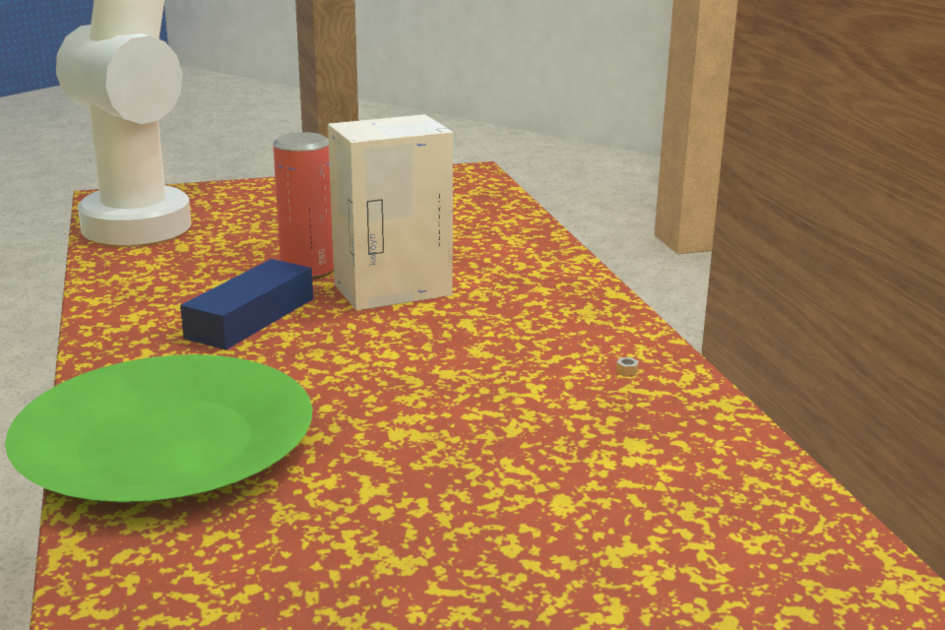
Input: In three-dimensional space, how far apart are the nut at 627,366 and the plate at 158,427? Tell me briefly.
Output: 36.7 centimetres or so.
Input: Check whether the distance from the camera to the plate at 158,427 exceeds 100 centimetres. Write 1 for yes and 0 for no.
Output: 0
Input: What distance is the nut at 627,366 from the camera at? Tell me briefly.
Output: 91.8 centimetres from the camera.
